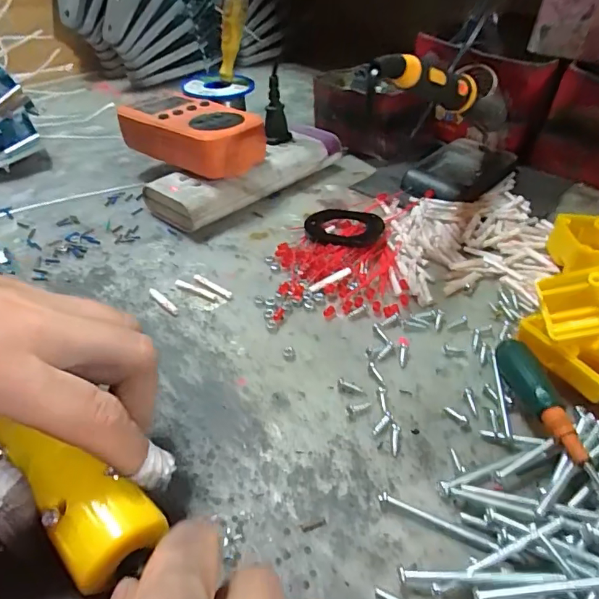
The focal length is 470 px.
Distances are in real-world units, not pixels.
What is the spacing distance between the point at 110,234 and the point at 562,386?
312 millimetres

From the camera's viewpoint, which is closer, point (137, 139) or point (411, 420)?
point (411, 420)

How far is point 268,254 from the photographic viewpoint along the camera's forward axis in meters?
0.33

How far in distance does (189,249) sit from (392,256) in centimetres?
14.5

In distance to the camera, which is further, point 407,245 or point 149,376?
point 407,245

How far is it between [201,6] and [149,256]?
1.366ft

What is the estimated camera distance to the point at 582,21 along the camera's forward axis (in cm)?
38.0

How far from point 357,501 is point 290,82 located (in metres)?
0.57

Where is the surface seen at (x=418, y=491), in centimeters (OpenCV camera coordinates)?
(5.1, 8.2, 20.1)

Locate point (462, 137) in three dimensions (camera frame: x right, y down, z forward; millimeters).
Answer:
(157, -156, 450)

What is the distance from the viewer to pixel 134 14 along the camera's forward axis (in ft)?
1.76

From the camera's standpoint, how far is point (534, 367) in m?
0.24

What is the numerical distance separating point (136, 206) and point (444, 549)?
0.33 metres

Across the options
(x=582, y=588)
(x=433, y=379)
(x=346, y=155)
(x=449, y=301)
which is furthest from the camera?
(x=346, y=155)

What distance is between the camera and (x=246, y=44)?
0.65m

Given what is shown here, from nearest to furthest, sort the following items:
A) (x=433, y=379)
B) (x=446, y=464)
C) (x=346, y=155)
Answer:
(x=446, y=464)
(x=433, y=379)
(x=346, y=155)

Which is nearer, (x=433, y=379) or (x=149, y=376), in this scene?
(x=149, y=376)

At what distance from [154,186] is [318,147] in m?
0.14

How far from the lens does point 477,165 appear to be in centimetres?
41.6

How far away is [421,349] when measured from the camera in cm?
26.3

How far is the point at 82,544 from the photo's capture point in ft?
0.51

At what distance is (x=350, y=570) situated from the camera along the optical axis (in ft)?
0.58

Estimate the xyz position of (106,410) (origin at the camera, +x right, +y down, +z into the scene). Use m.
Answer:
(-0.066, 0.038, 0.160)
